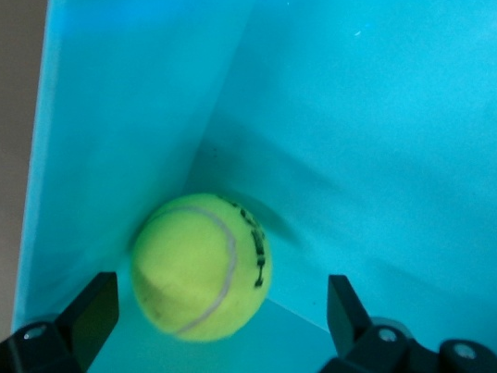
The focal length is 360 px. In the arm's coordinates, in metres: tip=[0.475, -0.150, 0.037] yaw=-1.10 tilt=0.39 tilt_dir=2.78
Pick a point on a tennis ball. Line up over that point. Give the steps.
Tennis ball: pixel (201, 254)
Where the gripper would land: (225, 282)
Gap right in the picture ≈ -0.005 m
Gap up in the picture ≈ 0.023 m
Picture right, in the arm's axes = (cos(yaw), sin(yaw)) = (cos(-1.10), sin(-1.10)) = (0.454, -0.891)
Picture up, in the arm's axes = (-sin(yaw), cos(yaw)) = (0.891, 0.454)
Move = gap right × picture right + gap up × picture up = -0.005 × (0.454, -0.891) + 0.023 × (0.891, 0.454) = (0.018, 0.015) m
Goal = tip + move = (0.475, -0.150) + (0.018, 0.015) = (0.493, -0.135) m
Length of the move = √(0.018² + 0.015²) = 0.023 m
Already lined up (within 0.02 m)? 0.023 ≥ 0.02, so no
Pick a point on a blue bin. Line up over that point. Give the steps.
Blue bin: pixel (341, 80)
Where the gripper would land: (225, 282)
Gap right in the picture ≈ 0.043 m
Gap up in the picture ≈ 0.087 m
Picture right, in the arm's axes = (cos(yaw), sin(yaw)) = (cos(-1.10), sin(-1.10)) = (0.454, -0.891)
Picture up, in the arm's axes = (-sin(yaw), cos(yaw)) = (0.891, 0.454)
Move = gap right × picture right + gap up × picture up = 0.043 × (0.454, -0.891) + 0.087 × (0.891, 0.454) = (0.097, 0.001) m
Goal = tip + move = (0.475, -0.150) + (0.097, 0.001) = (0.572, -0.149) m
Length of the move = √(0.097² + 0.001²) = 0.097 m
Already lined up (within 0.02 m)? 0.097 ≥ 0.02, so no
